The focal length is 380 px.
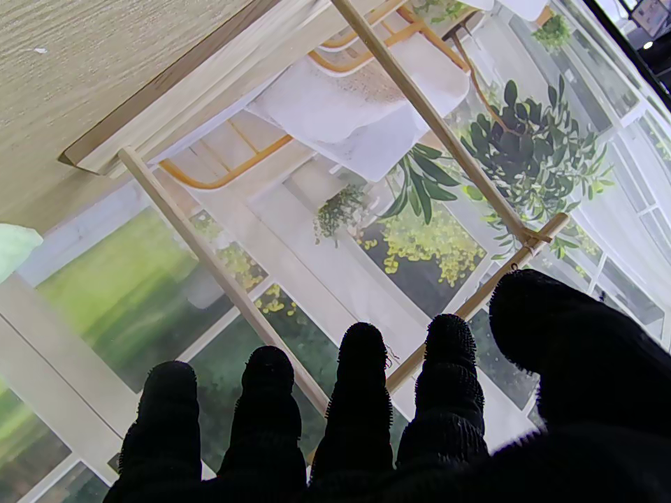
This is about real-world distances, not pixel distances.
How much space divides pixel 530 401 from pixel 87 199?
0.676m

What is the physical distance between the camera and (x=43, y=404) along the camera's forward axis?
0.445 meters

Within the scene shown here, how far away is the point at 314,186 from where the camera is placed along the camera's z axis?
581 millimetres

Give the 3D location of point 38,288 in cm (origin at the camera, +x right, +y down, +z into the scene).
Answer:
(-35.2, 4.4, 46.9)

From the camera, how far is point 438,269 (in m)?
0.602

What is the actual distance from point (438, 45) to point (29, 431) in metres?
0.806

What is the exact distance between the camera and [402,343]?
1.796 ft

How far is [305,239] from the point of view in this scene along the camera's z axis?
55.3cm

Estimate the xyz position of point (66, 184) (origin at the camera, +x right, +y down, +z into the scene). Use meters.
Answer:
(-0.270, -0.068, 0.395)

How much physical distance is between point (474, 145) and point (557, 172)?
0.617 ft

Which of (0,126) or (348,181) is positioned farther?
(348,181)

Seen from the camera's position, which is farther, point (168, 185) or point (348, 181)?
point (348, 181)

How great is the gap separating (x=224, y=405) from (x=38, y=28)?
41.2 cm

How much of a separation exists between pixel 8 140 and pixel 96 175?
142 mm

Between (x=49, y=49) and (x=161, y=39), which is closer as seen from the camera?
(x=49, y=49)

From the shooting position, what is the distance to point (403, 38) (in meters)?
0.649

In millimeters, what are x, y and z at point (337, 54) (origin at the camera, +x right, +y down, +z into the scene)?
(4, -325, 631)

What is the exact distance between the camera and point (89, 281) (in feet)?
1.582

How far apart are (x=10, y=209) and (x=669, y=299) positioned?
1.060m

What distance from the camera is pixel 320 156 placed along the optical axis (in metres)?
0.597

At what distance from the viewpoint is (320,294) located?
21.07 inches

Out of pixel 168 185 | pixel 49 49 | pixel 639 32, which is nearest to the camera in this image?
pixel 49 49

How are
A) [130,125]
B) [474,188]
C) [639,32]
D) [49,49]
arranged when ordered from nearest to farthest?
1. [49,49]
2. [130,125]
3. [474,188]
4. [639,32]
